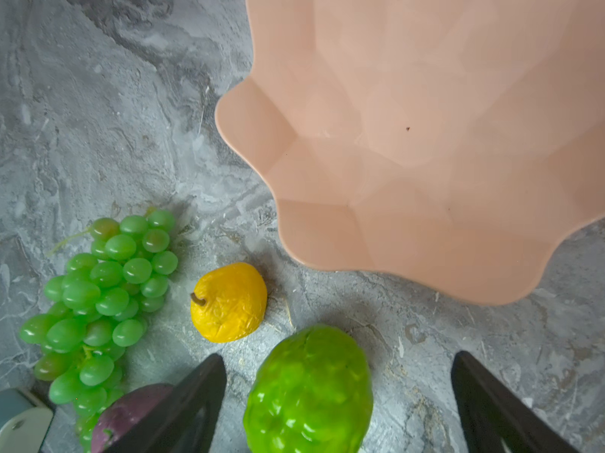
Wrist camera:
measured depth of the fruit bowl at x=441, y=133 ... 191 mm
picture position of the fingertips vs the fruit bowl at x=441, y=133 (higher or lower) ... lower
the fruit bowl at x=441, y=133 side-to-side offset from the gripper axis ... right: 81 mm
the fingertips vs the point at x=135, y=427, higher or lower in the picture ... higher
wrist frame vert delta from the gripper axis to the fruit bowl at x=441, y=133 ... up: 57 mm
